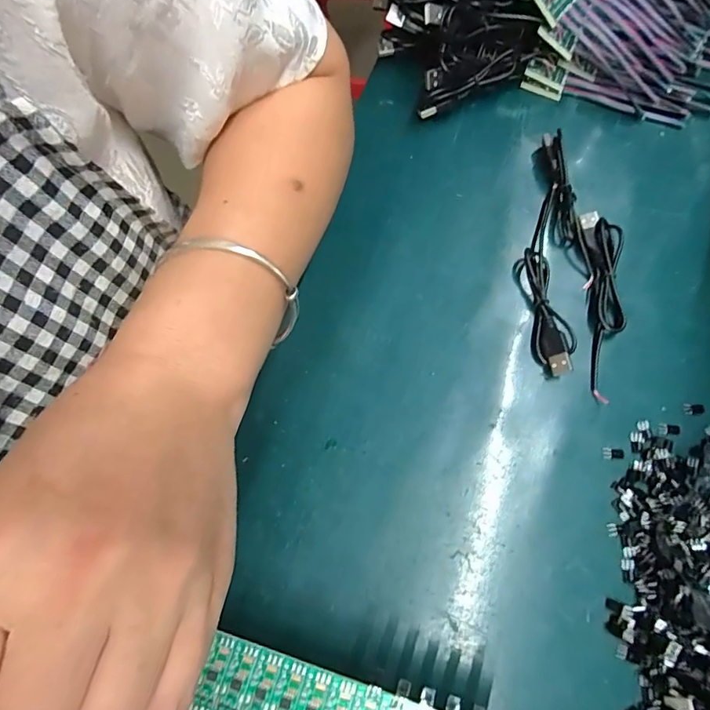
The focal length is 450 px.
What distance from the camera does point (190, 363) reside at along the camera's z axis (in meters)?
0.18

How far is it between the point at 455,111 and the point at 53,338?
1.009ft

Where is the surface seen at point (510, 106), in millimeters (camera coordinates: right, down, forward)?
(124, -200, 344)

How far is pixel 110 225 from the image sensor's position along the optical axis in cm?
18.4

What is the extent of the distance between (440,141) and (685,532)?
0.30m

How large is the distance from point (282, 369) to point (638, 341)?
0.777ft

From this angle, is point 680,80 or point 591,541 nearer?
point 591,541

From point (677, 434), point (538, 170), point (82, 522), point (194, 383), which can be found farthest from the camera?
point (538, 170)

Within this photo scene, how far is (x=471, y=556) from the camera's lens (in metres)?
0.26

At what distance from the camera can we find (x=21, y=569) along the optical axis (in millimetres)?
110

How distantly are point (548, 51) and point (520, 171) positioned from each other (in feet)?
0.32

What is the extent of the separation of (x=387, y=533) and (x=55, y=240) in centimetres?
21.9

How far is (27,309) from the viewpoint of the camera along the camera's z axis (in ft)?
0.55

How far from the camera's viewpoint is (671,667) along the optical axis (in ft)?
0.77

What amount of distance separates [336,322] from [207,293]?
0.423 ft

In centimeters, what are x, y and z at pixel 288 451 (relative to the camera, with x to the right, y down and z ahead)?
(-4.0, 5.8, 28.4)

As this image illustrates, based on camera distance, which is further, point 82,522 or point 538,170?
point 538,170

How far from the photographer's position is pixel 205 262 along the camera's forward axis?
0.19 meters

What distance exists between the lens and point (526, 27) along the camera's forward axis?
0.32m

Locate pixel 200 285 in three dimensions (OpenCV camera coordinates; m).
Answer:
(-0.062, -0.029, 0.186)

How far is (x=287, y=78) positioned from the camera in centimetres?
22.8

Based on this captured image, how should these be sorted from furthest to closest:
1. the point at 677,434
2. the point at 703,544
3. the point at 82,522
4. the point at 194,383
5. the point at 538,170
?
the point at 538,170 → the point at 677,434 → the point at 703,544 → the point at 194,383 → the point at 82,522

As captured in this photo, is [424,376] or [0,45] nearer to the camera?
[0,45]
